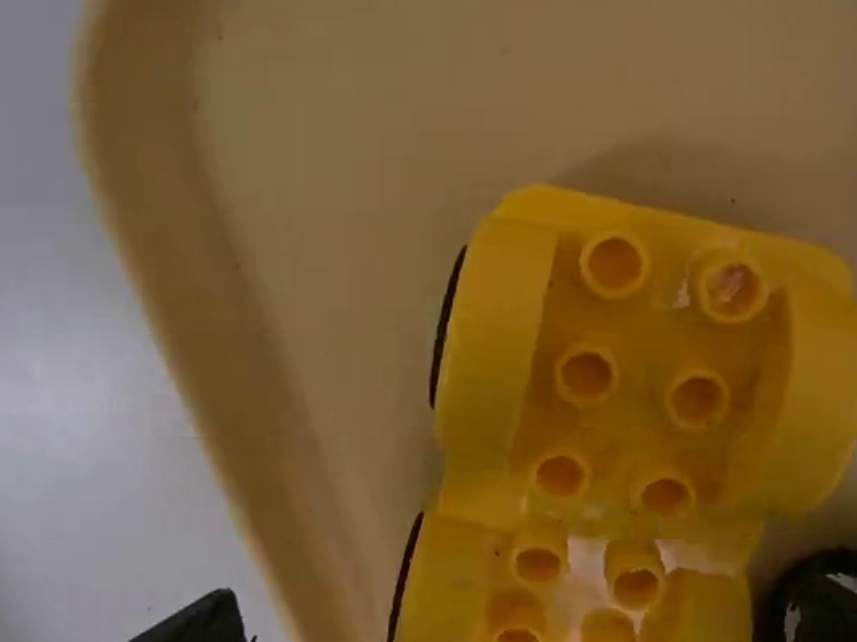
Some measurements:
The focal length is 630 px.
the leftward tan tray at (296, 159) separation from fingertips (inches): 3.3
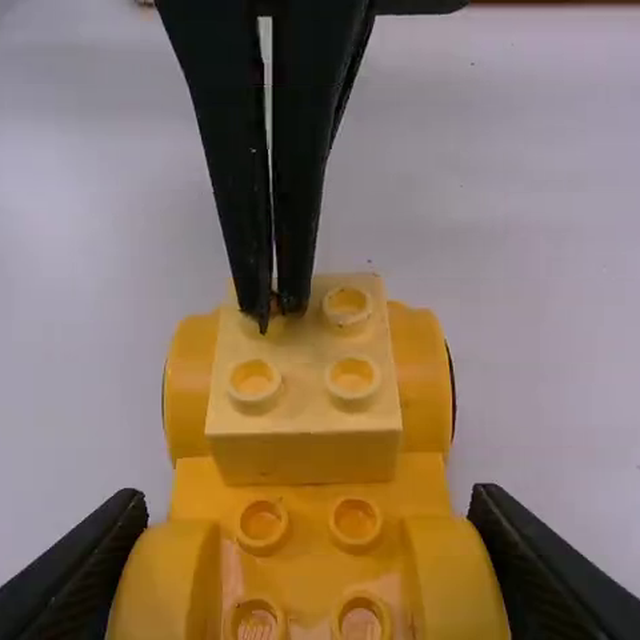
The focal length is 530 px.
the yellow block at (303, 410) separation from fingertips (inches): 1.0
